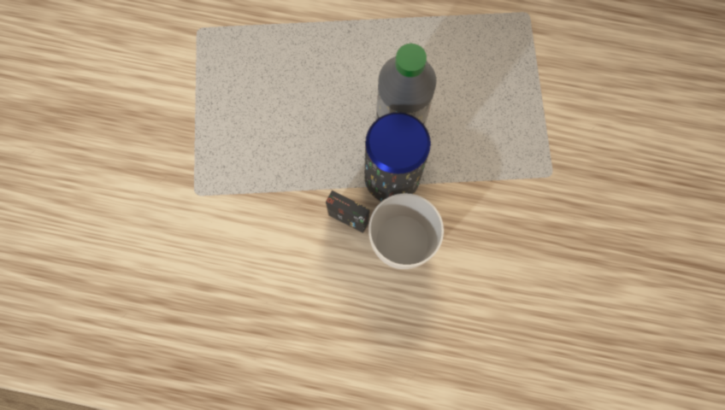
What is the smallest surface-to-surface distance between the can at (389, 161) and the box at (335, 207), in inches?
1 inch
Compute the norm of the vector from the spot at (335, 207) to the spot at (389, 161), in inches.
4 inches
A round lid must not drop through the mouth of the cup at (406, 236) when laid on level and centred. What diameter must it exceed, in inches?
3 inches
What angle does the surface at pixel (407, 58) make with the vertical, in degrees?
90°
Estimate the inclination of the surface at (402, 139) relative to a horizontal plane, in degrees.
0°
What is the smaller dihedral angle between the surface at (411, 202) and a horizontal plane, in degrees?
85°
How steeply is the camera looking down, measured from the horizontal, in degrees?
75°
